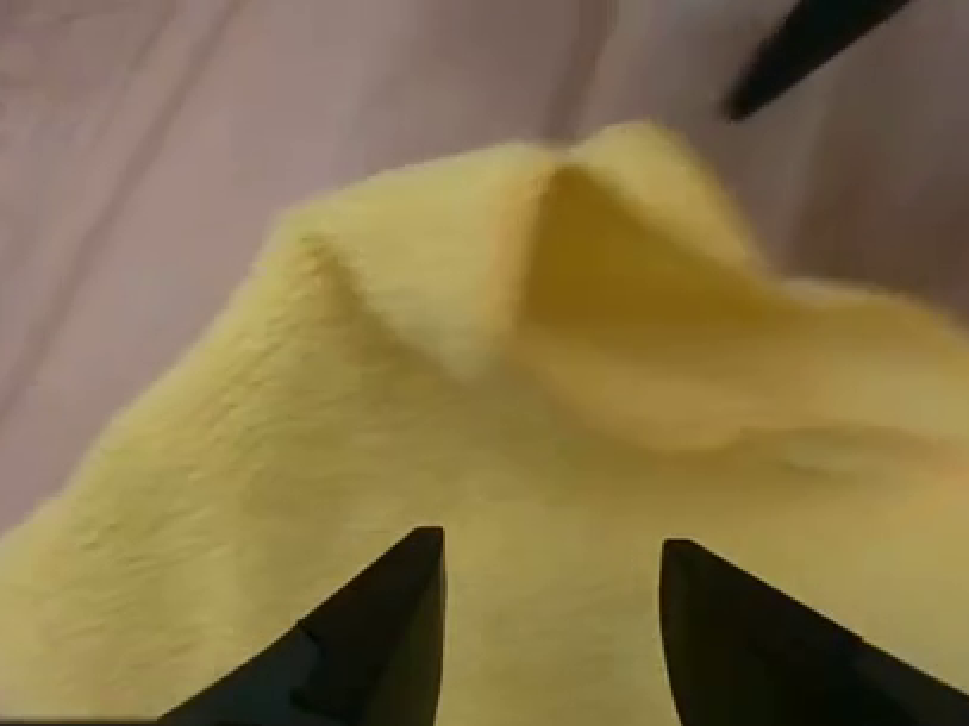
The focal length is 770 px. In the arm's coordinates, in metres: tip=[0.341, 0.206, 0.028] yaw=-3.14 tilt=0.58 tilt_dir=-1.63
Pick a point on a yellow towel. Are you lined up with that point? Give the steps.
Yellow towel: pixel (415, 346)
Where the gripper would land: (534, 569)
Offset right in the image ≈ -0.022 m
Offset up in the image ≈ 0.037 m
Image right, in the arm's axes = (cos(yaw), sin(yaw)) = (cos(-3.14), sin(-3.14)) = (-1.000, -0.002)
Image up, in the arm's axes = (-sin(yaw), cos(yaw)) = (0.002, -1.000)
Move = offset right · image right + offset up · image up = -0.022 · (-1.000, -0.002) + 0.037 · (0.002, -1.000) = (0.022, -0.037) m
Goal = tip + move = (0.341, 0.206) + (0.022, -0.037) = (0.363, 0.169) m
Distance to move = √(0.022² + (-0.037)²) = 0.043 m
Lined up (within 0.02 m)? 0.043 ≥ 0.02, so no
